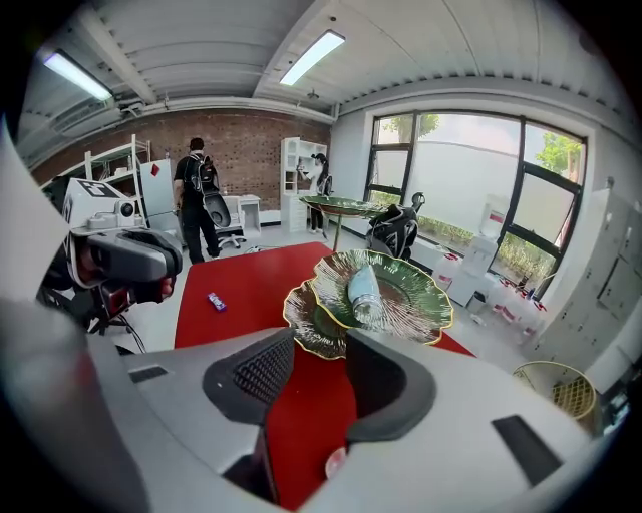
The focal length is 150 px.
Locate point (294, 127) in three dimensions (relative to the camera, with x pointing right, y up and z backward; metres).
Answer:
(-0.559, 2.835, -2.789)

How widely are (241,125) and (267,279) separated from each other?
11.286 ft

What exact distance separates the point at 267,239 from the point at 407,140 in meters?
3.17

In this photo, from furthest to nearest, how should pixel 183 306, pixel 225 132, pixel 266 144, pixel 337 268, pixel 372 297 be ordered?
pixel 266 144 > pixel 225 132 > pixel 183 306 > pixel 337 268 > pixel 372 297

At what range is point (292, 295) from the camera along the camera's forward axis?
36.4 cm

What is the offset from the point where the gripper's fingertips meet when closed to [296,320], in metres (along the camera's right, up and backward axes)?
(-0.042, -0.089, -0.202)

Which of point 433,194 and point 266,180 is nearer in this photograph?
point 433,194

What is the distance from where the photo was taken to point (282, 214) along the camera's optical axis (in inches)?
133.29

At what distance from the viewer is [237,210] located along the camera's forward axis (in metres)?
2.15

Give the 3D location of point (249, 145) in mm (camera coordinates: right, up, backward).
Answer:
(-1414, 2193, -2514)

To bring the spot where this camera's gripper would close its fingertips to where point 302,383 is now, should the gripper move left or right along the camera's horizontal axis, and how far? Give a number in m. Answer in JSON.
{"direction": "left", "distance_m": 0.024}

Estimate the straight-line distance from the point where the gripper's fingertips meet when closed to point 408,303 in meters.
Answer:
0.16

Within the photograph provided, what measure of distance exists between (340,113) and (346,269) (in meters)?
4.12

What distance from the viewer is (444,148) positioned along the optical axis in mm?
1669

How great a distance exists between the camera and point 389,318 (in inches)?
6.01

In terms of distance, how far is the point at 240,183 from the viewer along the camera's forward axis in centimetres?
275.1

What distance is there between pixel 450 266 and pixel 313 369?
206.3cm

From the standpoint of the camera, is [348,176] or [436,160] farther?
[348,176]

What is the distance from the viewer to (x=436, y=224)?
2.14 m

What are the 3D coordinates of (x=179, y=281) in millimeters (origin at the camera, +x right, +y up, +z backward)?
(-1744, -334, -1471)

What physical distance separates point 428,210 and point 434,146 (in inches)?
42.66

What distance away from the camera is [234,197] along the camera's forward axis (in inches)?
77.52

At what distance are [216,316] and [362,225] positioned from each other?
3141 millimetres

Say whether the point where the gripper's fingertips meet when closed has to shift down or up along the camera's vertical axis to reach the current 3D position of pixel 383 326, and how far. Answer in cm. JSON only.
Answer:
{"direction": "down", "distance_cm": 2.2}

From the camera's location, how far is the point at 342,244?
2.82 meters

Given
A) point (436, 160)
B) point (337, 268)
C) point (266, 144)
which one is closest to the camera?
point (337, 268)

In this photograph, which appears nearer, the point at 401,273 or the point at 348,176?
the point at 401,273
